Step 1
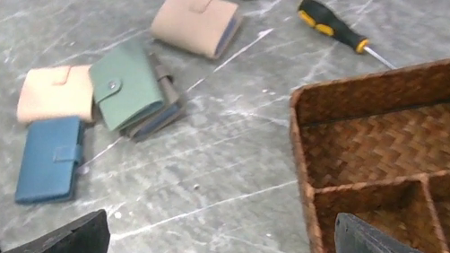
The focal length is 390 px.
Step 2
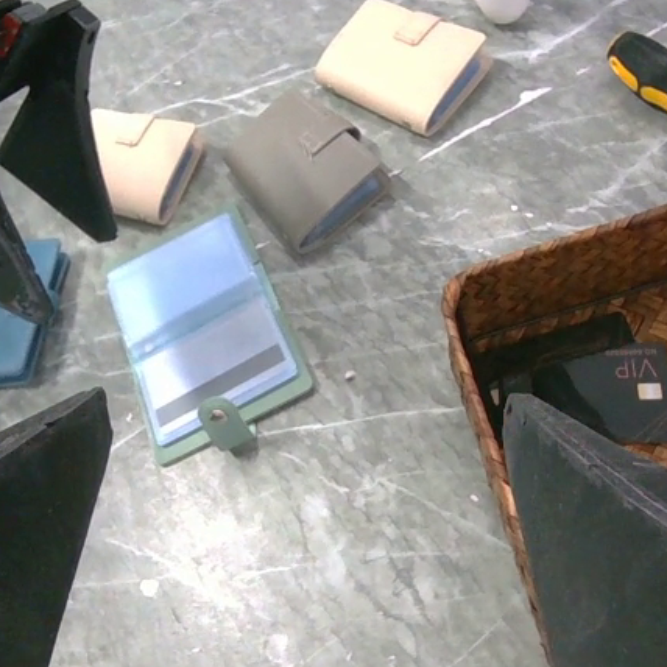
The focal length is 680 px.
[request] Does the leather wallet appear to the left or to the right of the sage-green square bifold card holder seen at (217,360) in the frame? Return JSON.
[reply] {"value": "right"}
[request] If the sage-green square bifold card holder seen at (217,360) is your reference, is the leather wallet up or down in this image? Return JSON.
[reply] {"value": "up"}
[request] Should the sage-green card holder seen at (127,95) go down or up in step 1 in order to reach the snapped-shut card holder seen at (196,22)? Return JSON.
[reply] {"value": "up"}
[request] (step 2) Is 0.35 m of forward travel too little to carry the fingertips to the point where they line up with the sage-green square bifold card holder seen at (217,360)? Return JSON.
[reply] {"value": false}
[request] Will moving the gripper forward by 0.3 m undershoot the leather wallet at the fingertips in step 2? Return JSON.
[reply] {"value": true}
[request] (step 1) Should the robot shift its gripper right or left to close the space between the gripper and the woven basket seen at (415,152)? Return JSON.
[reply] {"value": "right"}
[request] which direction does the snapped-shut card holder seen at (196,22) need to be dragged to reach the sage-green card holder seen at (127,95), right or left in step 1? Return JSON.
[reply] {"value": "left"}
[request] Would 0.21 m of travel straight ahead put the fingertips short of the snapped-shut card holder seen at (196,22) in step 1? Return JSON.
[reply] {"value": true}
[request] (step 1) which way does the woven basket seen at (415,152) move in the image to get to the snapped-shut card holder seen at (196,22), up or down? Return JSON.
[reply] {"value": "up"}
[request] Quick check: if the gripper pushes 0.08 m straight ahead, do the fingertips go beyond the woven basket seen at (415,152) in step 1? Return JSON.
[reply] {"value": false}
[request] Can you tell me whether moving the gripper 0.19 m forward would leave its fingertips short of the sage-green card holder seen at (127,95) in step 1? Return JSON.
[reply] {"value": true}
